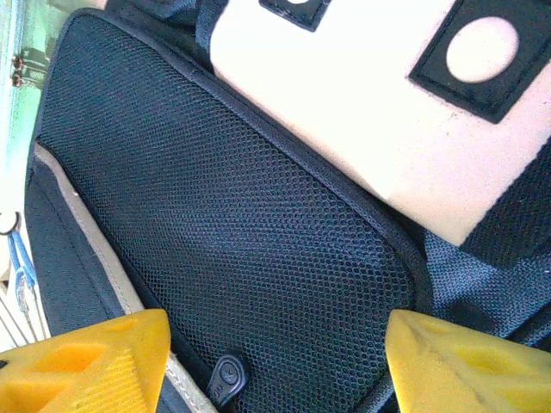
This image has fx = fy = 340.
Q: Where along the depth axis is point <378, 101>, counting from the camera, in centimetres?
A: The depth is 9.8 centimetres.
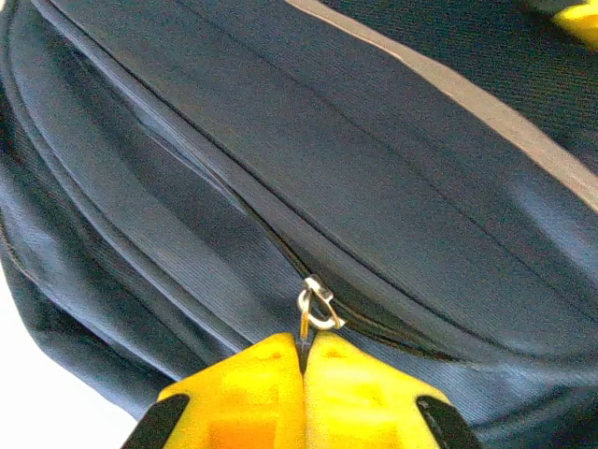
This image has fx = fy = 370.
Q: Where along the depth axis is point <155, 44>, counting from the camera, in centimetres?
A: The depth is 11.6 centimetres.
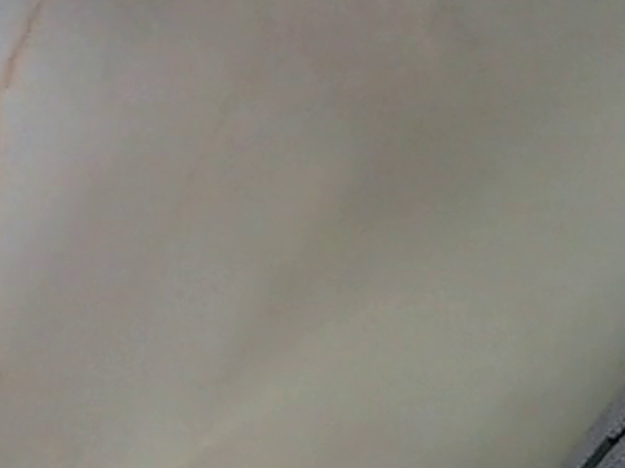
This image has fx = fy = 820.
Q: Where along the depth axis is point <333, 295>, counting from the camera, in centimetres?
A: The depth is 13.4 centimetres.
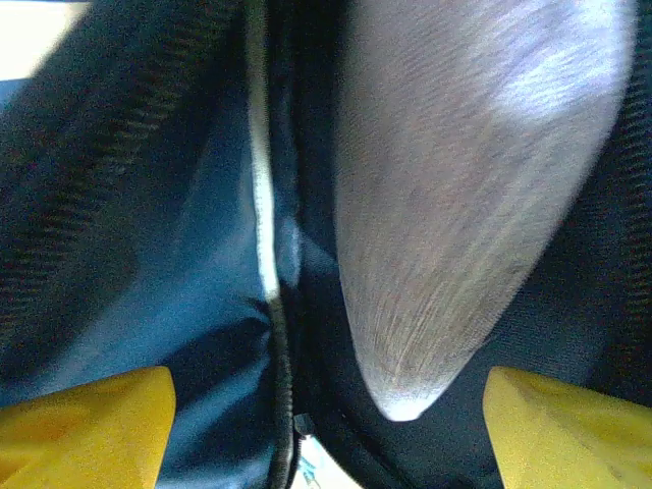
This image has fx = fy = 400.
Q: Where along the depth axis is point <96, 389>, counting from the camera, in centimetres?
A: The depth is 7.7 centimetres.
